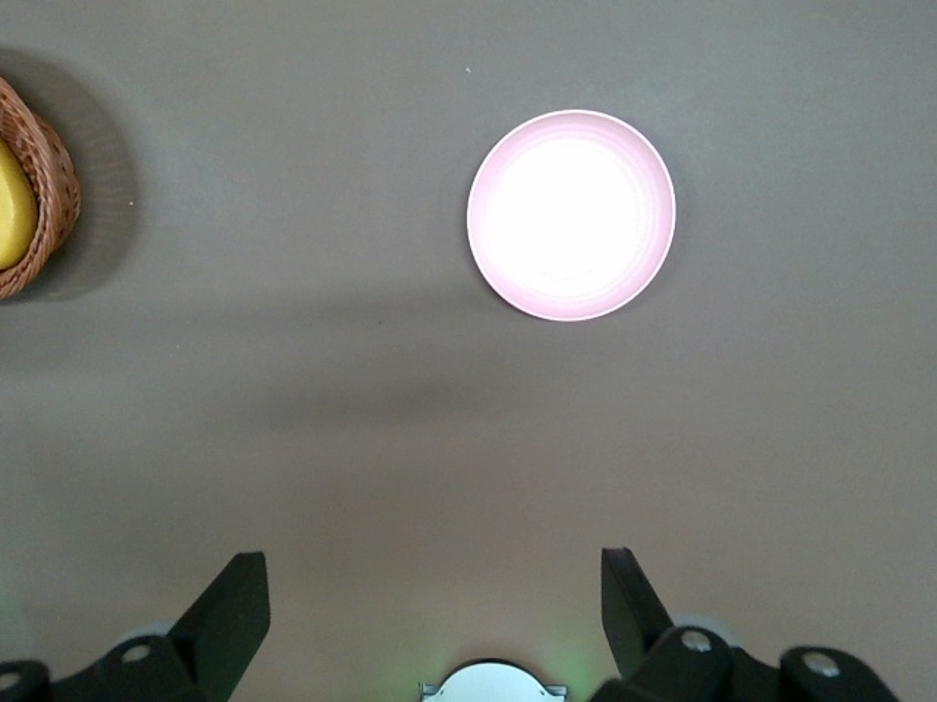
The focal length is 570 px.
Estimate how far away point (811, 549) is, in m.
0.628
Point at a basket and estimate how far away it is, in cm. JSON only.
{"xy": [34, 142], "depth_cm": 51.3}
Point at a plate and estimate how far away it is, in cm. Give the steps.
Pixel: (571, 198)
Endpoints: (571, 110), (571, 321)
Size in pixels = 321 - 110 = 211 px
Actual size ≈ 19.9 cm
Depth = focal length · actual size / size in pixels = 570 · 19.9 / 211 = 53.8 cm
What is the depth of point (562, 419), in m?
0.612
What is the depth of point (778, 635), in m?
0.657
